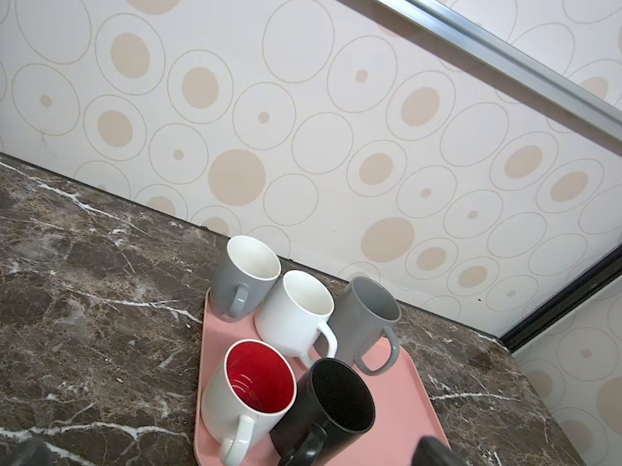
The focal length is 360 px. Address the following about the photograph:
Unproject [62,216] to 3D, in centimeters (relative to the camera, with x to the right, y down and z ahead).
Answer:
(-37.2, -2.4, 47.4)

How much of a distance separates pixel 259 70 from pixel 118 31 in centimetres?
21.4

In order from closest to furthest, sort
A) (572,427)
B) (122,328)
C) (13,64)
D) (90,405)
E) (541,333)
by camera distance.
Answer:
(90,405) → (122,328) → (13,64) → (572,427) → (541,333)

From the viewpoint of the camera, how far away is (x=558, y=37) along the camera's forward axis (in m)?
0.622

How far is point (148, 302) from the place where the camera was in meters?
0.452

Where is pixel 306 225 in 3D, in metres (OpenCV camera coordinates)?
(-0.016, -0.013, 0.733)

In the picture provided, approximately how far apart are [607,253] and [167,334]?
89.3 centimetres

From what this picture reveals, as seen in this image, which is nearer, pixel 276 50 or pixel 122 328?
pixel 122 328

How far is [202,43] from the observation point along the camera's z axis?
525mm

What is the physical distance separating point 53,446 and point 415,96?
2.142 feet

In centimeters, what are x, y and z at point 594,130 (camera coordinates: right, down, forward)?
(44.4, -15.2, 72.2)

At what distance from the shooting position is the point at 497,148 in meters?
0.715

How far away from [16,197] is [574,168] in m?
0.927

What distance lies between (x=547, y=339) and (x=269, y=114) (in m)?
0.797

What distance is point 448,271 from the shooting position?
86.0cm

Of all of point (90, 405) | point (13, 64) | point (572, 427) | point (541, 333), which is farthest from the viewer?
point (541, 333)

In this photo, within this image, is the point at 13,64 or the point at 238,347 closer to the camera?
the point at 238,347

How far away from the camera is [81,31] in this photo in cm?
47.7

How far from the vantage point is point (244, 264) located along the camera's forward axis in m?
0.508

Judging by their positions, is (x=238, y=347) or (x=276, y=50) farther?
(x=276, y=50)

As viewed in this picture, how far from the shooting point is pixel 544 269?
894 millimetres

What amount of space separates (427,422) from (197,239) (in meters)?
0.453

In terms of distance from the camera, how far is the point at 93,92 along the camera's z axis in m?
0.520
